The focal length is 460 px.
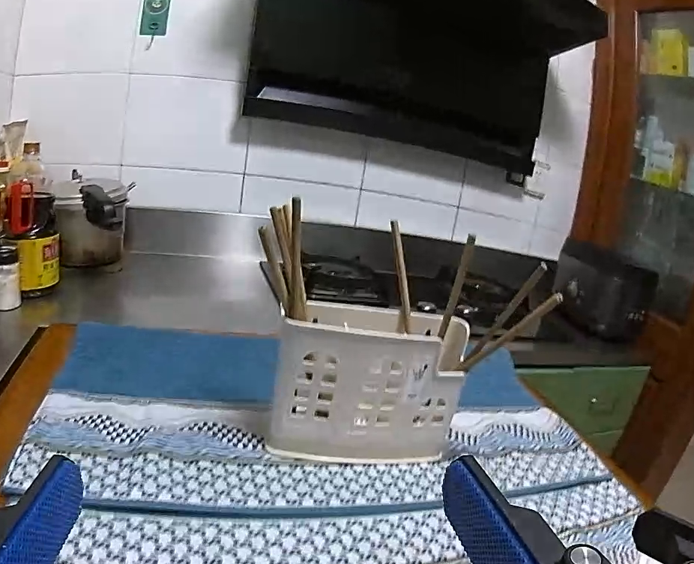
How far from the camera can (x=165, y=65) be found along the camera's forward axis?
1.032 meters

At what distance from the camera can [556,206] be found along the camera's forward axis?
1532 millimetres

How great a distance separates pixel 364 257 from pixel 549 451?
0.879 metres

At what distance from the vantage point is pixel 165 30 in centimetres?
100.2

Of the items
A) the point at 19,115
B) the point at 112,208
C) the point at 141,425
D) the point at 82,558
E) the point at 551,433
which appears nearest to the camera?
the point at 82,558

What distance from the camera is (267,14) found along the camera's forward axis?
100.0cm

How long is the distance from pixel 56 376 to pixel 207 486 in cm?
25.6

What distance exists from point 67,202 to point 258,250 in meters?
0.527

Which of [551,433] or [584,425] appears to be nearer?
[551,433]

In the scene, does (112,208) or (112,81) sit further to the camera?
(112,81)

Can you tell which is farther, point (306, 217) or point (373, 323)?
point (306, 217)

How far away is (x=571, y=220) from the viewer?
5.161 feet

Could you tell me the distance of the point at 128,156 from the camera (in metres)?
1.071

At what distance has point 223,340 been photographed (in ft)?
2.069

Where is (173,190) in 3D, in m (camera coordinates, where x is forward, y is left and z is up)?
(1.136, 0.445, 0.249)

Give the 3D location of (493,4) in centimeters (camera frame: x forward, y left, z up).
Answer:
(103.4, -42.1, 73.8)

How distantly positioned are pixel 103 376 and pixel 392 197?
1.010 m

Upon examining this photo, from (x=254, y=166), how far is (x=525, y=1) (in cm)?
86.6

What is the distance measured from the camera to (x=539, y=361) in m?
0.990

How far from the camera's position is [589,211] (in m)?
1.515

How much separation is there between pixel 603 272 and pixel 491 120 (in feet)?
1.746

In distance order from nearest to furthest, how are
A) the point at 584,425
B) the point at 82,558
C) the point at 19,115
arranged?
the point at 82,558, the point at 19,115, the point at 584,425

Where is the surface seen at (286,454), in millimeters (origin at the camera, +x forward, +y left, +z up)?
(431, 56, -169)
